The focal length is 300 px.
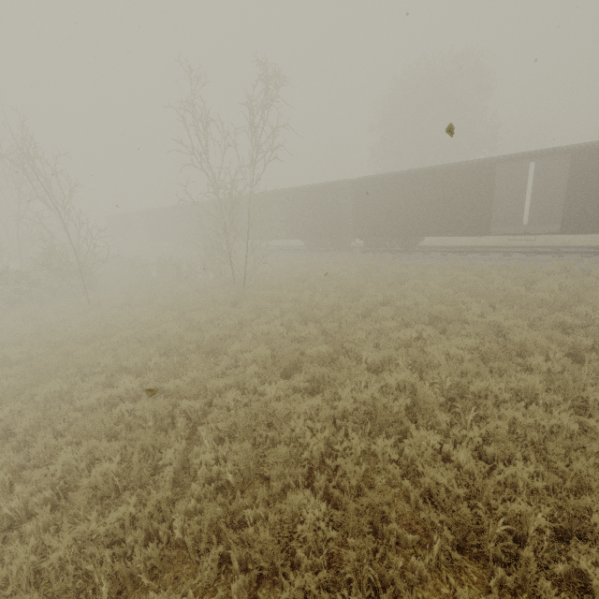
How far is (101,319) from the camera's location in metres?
13.5

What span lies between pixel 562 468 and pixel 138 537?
5777 mm

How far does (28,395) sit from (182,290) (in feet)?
29.7

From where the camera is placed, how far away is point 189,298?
1500 cm

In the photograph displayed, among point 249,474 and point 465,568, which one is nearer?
point 465,568

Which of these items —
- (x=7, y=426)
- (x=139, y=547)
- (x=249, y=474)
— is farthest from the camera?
(x=7, y=426)

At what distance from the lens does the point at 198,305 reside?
13984 mm

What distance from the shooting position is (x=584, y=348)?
7484 millimetres

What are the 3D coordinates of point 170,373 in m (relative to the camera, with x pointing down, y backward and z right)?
(1.91, -7.68, -3.30)

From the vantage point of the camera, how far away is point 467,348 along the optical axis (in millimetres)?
7828

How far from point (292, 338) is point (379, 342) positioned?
8.94 ft

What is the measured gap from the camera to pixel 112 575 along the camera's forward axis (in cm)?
362

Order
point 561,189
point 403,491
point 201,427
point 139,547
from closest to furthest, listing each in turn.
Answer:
point 139,547 → point 403,491 → point 201,427 → point 561,189

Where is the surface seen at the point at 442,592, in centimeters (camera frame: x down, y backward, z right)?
(333, -340, 162)

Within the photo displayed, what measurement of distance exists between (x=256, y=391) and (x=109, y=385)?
4.27 m

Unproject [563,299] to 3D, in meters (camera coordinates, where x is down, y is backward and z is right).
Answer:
(-0.02, -9.78, 8.64)

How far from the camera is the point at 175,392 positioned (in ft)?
22.5

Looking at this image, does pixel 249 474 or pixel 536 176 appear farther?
pixel 536 176

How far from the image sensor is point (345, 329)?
902 cm

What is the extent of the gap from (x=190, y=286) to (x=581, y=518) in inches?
679

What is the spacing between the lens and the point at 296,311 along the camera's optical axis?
1099 cm

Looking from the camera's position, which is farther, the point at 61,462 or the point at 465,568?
the point at 61,462

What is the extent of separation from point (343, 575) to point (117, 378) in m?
7.40
